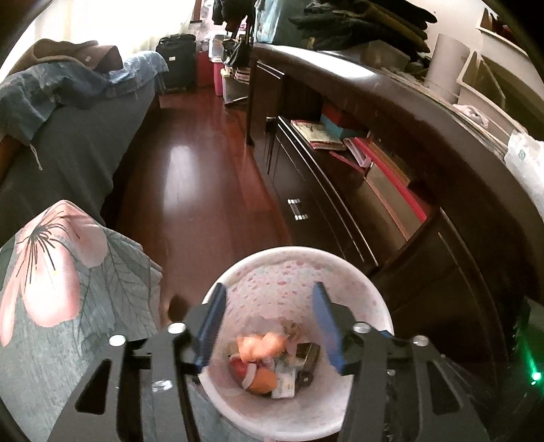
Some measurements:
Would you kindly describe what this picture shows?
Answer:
A robot's gripper reaches over a round, pale bin of small items in a room with a dark wooden floor, a long dark cabinet and a flower-patterned cover on the left.
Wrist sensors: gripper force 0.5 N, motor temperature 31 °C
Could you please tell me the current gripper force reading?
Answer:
0.5 N
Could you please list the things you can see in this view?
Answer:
I can see a black gripper, a bin of small items, a dark cabinet with an open drawer, a patterned cover, folded dark fabrics and a black suitcase-like object.
Along the camera's depth axis, how much farther is the dark wood floor at 189,176 than the white wastebasket at 357,275?
Answer:
My estimate is 76.5 centimeters.
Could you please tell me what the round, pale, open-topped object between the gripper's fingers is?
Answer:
A bin holding small items
